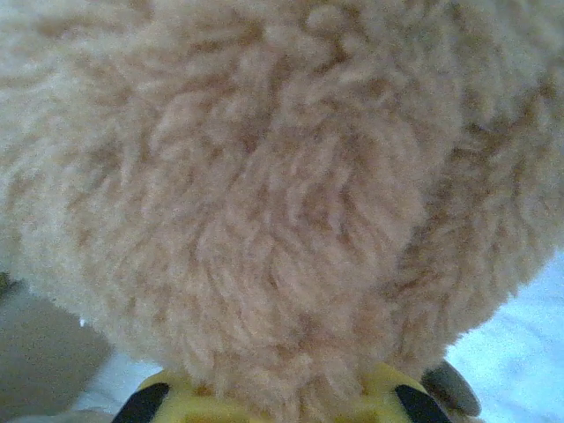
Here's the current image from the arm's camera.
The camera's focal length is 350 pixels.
(1) Can you tell if the surface at (x=39, y=345) is closer to the camera than the surface at (x=92, y=377)? (yes/no)
Solution: yes
(2) How far apart, point to point, are the surface at (x=92, y=377) and the surface at (x=39, y=345)?
Solution: 13.8 centimeters
(3) So how far is the surface at (x=195, y=358) from the surface at (x=529, y=363)?
Solution: 61.8 centimeters
(4) The surface at (x=532, y=307): less than 120 centimeters from camera? (yes/no)
Solution: yes
(5) The surface at (x=529, y=363) is how far from the camera?
Solution: 50.9 centimeters
